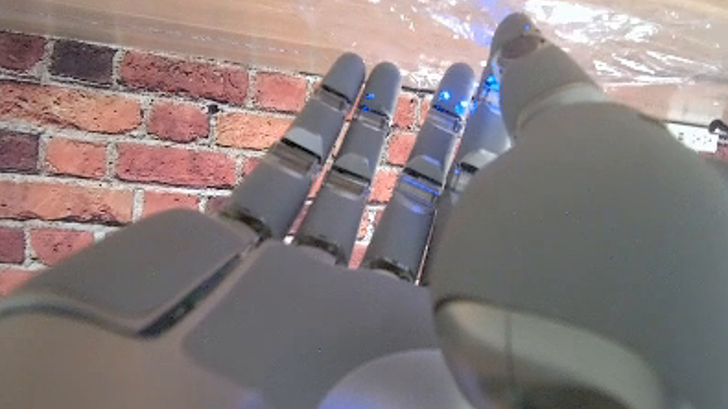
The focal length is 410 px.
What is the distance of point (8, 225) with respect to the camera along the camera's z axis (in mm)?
726

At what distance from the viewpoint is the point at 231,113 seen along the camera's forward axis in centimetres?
73.1

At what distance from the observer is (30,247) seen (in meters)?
0.736

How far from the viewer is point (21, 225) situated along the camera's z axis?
2.387 ft

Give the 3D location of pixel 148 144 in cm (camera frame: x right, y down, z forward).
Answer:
(-34.8, -9.5, 72.5)

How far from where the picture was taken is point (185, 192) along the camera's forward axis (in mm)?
745

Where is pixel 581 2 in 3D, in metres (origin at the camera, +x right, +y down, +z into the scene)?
(0.100, -0.086, 0.172)

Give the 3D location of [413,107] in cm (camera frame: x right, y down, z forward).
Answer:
(9.8, -17.1, 76.2)

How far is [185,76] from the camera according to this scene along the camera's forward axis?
0.713 metres

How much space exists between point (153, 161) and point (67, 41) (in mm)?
204

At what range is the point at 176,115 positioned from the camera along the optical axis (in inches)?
28.43

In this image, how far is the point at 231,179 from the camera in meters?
0.749

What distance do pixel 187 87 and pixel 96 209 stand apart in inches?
9.12

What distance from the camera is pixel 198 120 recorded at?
0.728 m
